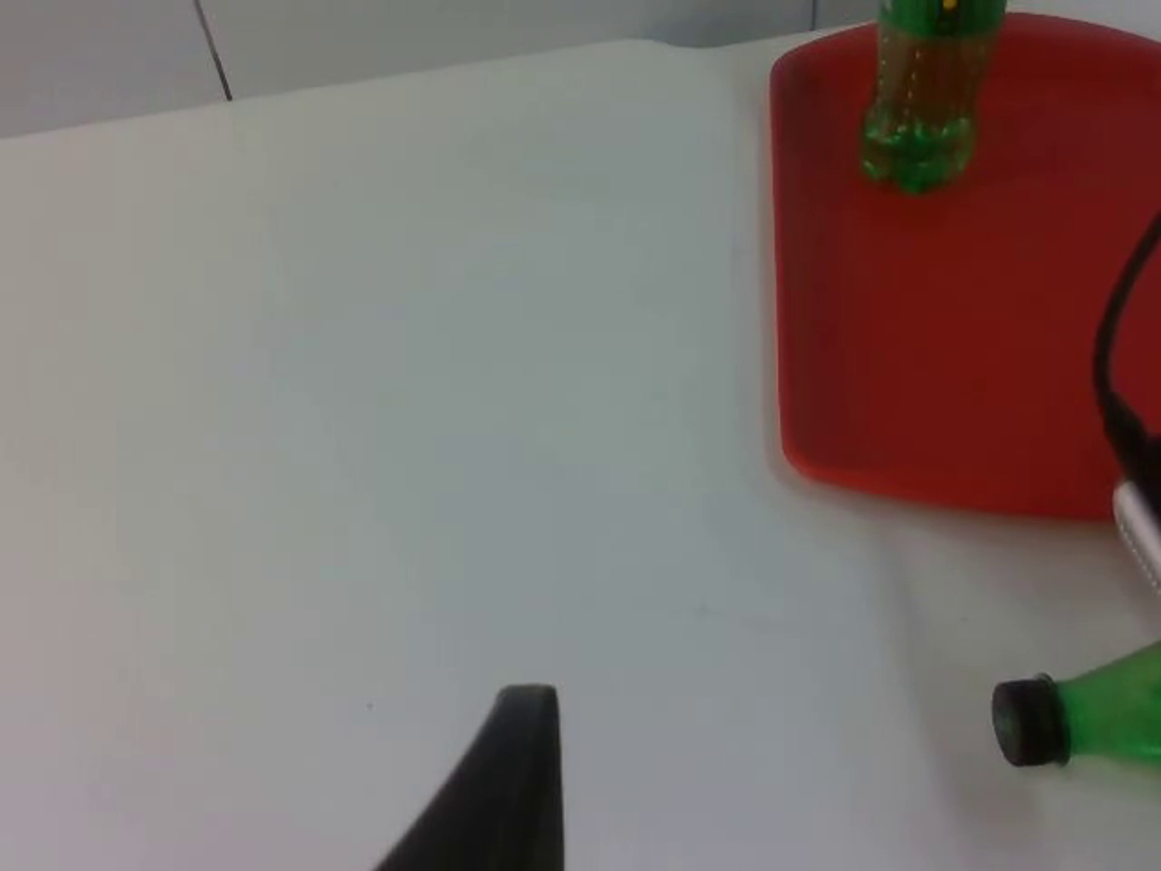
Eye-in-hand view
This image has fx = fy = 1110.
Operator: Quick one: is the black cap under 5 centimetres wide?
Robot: yes
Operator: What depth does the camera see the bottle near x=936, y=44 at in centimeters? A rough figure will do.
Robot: ~55 centimetres
